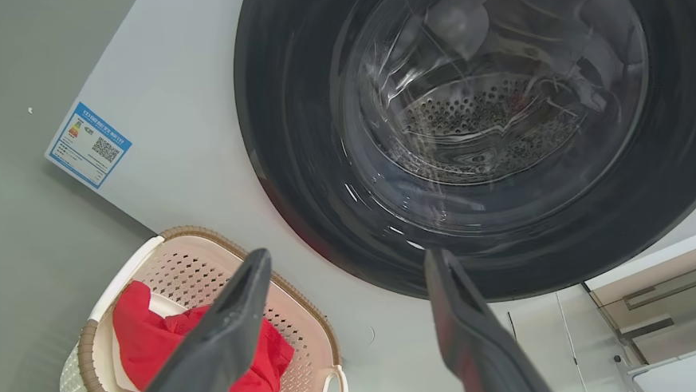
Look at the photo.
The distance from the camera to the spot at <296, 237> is 51.7 cm.
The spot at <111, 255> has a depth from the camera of 52.9 cm.
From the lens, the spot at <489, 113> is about 44.8 cm away.
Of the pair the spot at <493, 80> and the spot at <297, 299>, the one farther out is the spot at <297, 299>.
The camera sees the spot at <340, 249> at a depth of 47.9 cm.
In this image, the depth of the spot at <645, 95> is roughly 36.8 cm.
